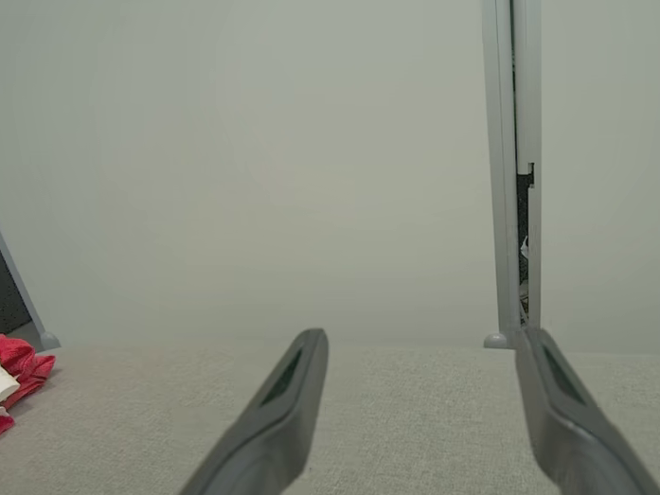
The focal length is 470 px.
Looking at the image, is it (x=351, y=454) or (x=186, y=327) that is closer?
(x=351, y=454)

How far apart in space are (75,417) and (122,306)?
0.565m

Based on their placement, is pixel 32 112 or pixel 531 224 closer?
pixel 531 224

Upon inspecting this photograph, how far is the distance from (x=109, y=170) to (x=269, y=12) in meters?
0.394

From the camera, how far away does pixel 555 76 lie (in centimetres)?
57.6

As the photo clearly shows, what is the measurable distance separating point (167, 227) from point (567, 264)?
0.666 meters

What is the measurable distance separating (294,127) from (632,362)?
0.557 m

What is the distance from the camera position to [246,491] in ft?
0.224

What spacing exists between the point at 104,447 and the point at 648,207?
0.655 meters

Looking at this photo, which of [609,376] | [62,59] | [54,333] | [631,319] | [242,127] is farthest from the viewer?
[54,333]

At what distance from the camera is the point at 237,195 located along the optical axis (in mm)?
803

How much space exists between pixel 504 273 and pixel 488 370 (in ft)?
1.035

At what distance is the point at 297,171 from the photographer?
2.459ft

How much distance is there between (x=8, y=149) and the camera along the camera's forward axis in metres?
0.959

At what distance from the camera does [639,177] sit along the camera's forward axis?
55.9 cm

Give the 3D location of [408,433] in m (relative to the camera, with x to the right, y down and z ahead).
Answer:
(0.054, 0.131, 0.314)

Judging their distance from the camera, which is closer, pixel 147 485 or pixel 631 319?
pixel 147 485

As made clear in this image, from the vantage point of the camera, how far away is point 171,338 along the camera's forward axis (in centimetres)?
95.7

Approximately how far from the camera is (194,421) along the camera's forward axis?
38.9 cm

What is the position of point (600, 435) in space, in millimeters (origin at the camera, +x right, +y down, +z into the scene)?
(44, 30, 67)

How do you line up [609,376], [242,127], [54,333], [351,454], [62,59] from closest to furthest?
[351,454]
[609,376]
[242,127]
[62,59]
[54,333]

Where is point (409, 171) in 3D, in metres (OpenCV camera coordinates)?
(0.116, -0.110, 0.682)

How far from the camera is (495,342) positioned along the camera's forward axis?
27.21 inches
